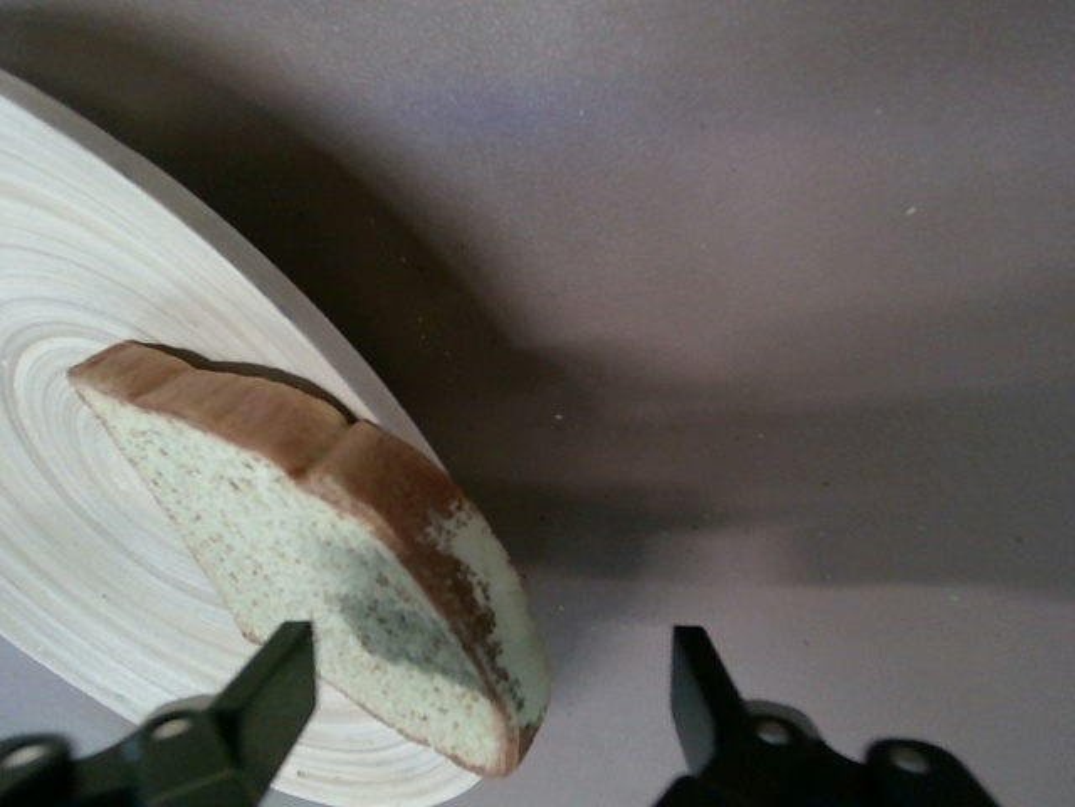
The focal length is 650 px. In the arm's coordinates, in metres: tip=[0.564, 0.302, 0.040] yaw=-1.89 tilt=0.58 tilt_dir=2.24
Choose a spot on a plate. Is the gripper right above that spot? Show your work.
Plate: at (113, 256)
Going straight down, the gripper lands at: (498, 643)
Error right in the picture: about -0.104 m
Error up in the picture: about 0.083 m
Picture right, in the arm's axes = (cos(yaw), sin(yaw)) = (cos(-1.89), sin(-1.89)) = (-0.314, -0.949)
Picture up, in the arm's axes = (-sin(yaw), cos(yaw)) = (0.949, -0.314)
Move = error right * picture right + error up * picture up = -0.104 * (-0.314, -0.949) + 0.083 * (0.949, -0.314) = (0.111, 0.073) m
Goal = tip + move = (0.564, 0.302) + (0.111, 0.073) = (0.675, 0.375) m
Distance to move = sqrt(0.111^2 + 0.073^2) = 0.133 m
Lined up (within 0.02 m)? 0.133 >= 0.02, so no
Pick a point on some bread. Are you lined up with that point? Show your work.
Bread: at (311, 513)
Going straight down, the gripper lands at: (498, 643)
Error right in the picture: about -0.030 m
Error up in the picture: about 0.051 m
Picture right, in the arm's axes = (cos(yaw), sin(yaw)) = (cos(-1.89), sin(-1.89)) = (-0.314, -0.949)
Picture up, in the arm's axes = (-sin(yaw), cos(yaw)) = (0.949, -0.314)
Move = error right * picture right + error up * picture up = -0.030 * (-0.314, -0.949) + 0.051 * (0.949, -0.314) = (0.058, 0.012) m
Goal = tip + move = (0.564, 0.302) + (0.058, 0.012) = (0.622, 0.314) m
Distance to move = sqrt(0.058^2 + 0.012^2) = 0.059 m
Lined up (within 0.02 m)? 0.059 >= 0.02, so no
